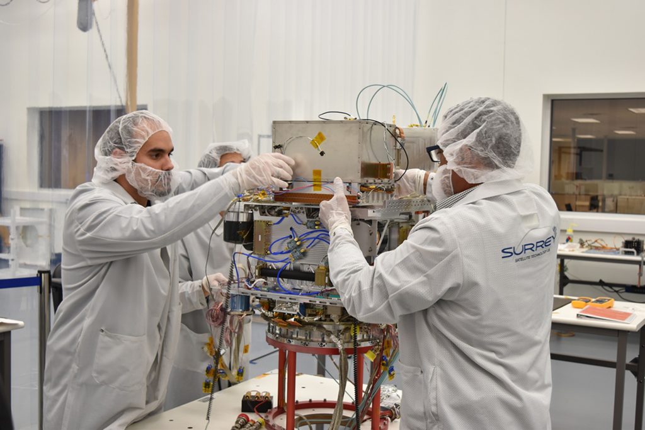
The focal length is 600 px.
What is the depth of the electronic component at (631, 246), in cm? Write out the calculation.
Edges: (621, 246), (644, 246)
Actual size ≈ 19.9 cm
Size in pixels = 644 - 621 = 23 px
Depth = focal length × actual size / size in pixels = 600 × 19.9 / 23 = 519.1 cm
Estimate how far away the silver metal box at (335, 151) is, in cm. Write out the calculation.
Edges: (272, 150), (400, 150)
Actual size ≈ 35.5 cm
Size in pixels = 400 - 272 = 128 px
Depth = focal length × actual size / size in pixels = 600 × 35.5 / 128 = 166.4 cm
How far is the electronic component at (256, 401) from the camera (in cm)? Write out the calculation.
Edges: (241, 402), (273, 402)
Actual size ≈ 10.5 cm
Size in pixels = 273 - 241 = 32 px
Depth = focal length × actual size / size in pixels = 600 × 10.5 / 32 = 196.9 cm
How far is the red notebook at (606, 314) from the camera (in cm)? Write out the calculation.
Edges: (580, 310), (635, 317)
Actual size ≈ 27.3 cm
Size in pixels = √((635 - 580)² + (317 - 310)²) = 55 px
Depth = focal length × actual size / size in pixels = 600 × 27.3 / 55 = 297.8 cm
